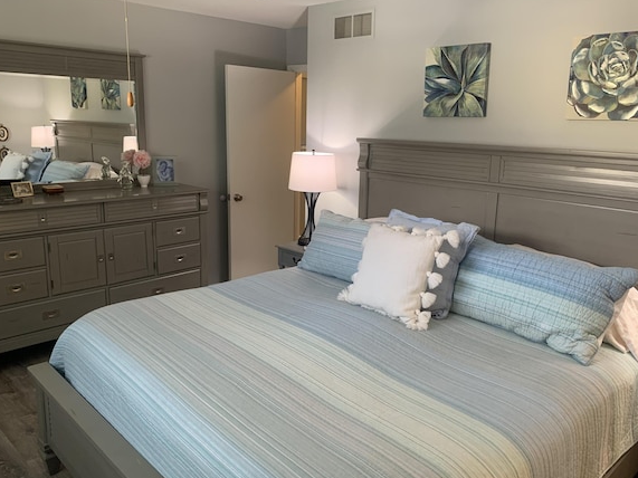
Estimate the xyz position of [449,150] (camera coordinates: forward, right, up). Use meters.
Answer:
(3.07, 0.74, 0.50)

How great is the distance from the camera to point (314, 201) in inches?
152

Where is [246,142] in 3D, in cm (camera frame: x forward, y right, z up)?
(454, -60, 80)

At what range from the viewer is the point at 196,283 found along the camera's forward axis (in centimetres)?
415

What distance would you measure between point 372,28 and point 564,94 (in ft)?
4.41

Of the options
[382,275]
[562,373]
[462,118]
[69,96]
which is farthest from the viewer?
[69,96]

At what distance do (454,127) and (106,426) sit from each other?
2344 mm

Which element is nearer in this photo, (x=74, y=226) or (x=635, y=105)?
(x=635, y=105)

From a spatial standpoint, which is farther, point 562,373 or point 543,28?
point 543,28

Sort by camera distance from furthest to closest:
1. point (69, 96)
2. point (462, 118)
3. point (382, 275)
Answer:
1. point (69, 96)
2. point (462, 118)
3. point (382, 275)

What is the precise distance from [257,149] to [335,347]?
9.49 ft

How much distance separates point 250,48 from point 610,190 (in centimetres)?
321

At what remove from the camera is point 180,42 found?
4.25 metres

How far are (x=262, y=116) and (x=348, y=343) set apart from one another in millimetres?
2968

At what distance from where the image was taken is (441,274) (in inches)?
93.0

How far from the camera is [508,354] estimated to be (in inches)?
80.4

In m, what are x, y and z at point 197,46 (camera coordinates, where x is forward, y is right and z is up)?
(4.34, -0.97, 1.53)

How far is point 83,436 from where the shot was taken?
6.30 feet

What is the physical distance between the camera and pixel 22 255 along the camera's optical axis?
3.25 meters

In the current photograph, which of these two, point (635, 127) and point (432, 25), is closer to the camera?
point (635, 127)

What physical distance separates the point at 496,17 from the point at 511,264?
4.64 ft

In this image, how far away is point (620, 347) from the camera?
2.14 meters

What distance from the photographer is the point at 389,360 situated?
197 centimetres
